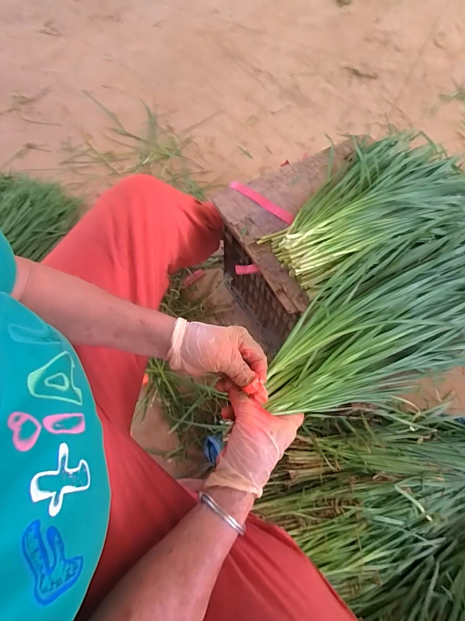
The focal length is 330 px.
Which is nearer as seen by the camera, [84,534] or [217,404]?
[84,534]

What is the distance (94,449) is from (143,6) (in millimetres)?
1959

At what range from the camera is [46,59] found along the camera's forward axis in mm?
1335

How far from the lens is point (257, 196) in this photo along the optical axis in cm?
65.5

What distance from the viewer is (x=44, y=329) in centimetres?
28.8

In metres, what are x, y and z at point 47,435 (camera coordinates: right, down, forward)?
(-0.136, 0.092, 0.248)

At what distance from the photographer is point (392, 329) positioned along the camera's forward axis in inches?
17.64

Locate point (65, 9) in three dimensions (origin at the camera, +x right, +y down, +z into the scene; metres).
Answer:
(-0.765, -1.382, 1.497)

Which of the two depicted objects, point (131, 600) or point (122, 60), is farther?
point (122, 60)

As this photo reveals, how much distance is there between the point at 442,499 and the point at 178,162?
112.5 cm

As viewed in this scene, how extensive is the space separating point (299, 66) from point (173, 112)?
544 mm

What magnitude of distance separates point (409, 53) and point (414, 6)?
44.6 centimetres

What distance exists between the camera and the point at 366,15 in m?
1.46

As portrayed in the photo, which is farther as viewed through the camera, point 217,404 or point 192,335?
point 217,404

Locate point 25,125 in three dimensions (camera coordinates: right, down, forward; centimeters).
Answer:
(-74.8, -67.0, 119.5)

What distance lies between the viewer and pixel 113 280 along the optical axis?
0.52 meters

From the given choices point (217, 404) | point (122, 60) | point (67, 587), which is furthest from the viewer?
point (122, 60)

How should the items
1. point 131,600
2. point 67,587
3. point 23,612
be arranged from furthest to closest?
point 131,600 → point 67,587 → point 23,612

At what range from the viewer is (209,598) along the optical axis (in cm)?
31.9

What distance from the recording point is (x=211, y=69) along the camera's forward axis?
127.7 cm

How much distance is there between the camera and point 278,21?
1.44 metres

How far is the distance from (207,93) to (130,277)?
1063 mm

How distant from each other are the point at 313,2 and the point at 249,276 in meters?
1.58
